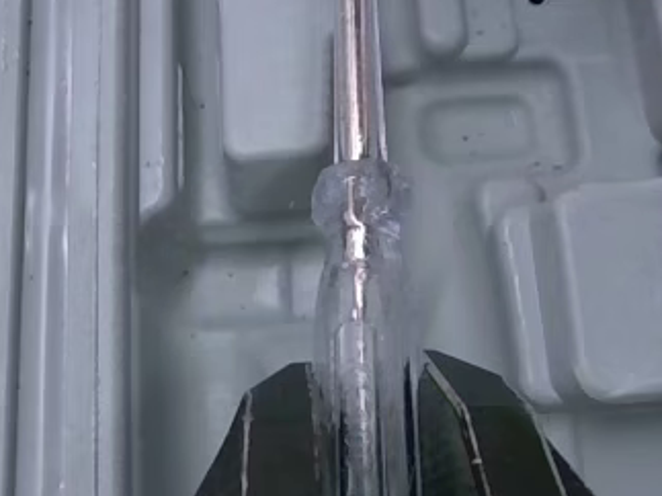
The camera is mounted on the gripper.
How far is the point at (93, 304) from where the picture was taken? 11 cm
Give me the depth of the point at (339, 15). 12 cm
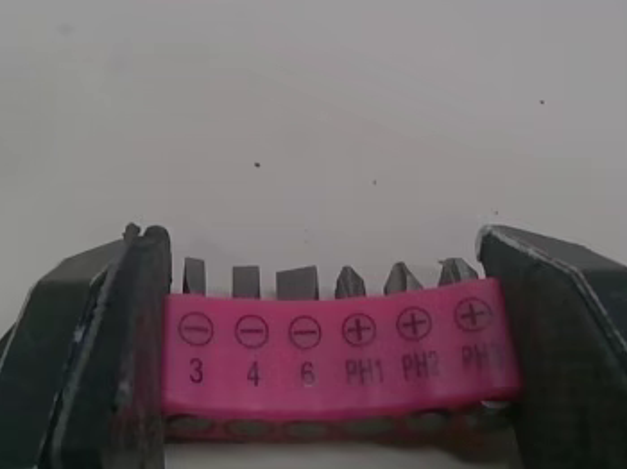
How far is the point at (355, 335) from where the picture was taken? 9 cm
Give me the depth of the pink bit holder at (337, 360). 9 cm
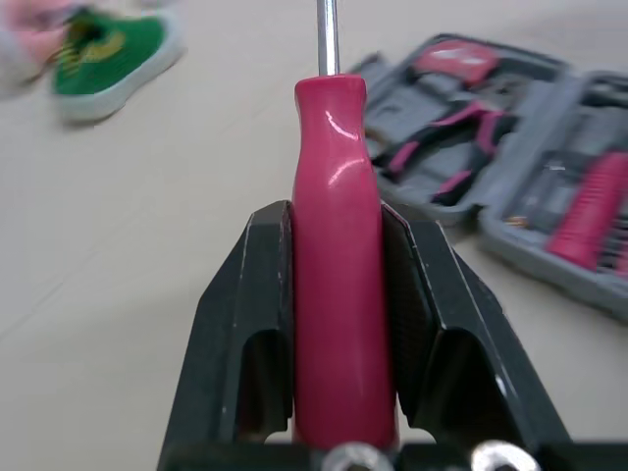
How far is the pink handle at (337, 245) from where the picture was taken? 7 cm
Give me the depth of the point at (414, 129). 28 cm
